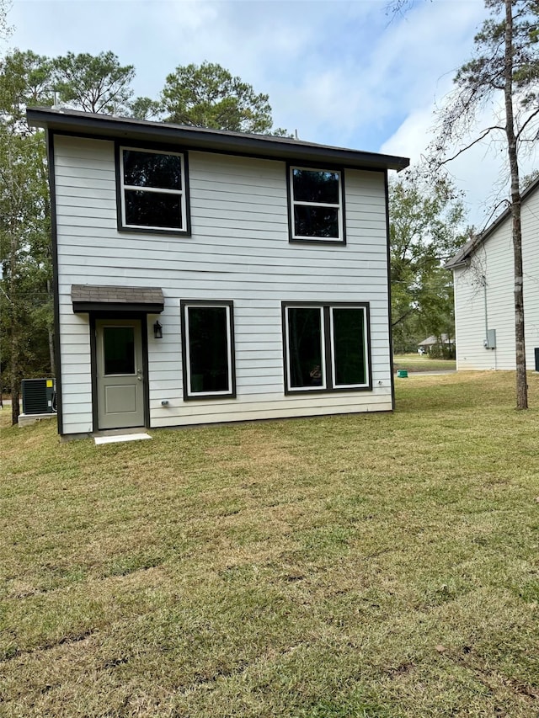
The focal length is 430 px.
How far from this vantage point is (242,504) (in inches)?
144

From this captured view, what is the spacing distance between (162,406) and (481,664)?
18.9 ft

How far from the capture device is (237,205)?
734 centimetres

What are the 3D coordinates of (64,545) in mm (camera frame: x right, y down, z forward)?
(-1405, 1281, 2965)

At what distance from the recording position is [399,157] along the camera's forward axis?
7.89 m

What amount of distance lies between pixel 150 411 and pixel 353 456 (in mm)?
3370

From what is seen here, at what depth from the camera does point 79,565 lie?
269 cm

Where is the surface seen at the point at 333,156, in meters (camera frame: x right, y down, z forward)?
(1.11, -3.55, 7.57)

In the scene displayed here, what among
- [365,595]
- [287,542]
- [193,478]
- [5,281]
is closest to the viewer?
[365,595]

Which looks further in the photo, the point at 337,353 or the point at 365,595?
the point at 337,353

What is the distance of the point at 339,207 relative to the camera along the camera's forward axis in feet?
26.0

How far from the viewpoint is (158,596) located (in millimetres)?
2297

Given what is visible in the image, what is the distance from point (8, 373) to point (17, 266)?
8.81 meters

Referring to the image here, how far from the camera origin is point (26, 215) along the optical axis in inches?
531

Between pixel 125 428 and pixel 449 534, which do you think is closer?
pixel 449 534

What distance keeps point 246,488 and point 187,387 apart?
10.6ft

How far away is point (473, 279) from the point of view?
52.5 ft

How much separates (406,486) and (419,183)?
22.8ft

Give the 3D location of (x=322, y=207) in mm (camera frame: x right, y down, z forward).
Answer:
(969, -2747, 7840)

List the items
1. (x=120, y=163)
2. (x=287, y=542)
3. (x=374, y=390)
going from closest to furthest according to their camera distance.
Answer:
(x=287, y=542), (x=120, y=163), (x=374, y=390)

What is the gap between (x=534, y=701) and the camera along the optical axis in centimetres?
154

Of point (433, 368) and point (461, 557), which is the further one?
point (433, 368)

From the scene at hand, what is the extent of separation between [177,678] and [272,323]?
6.11 meters
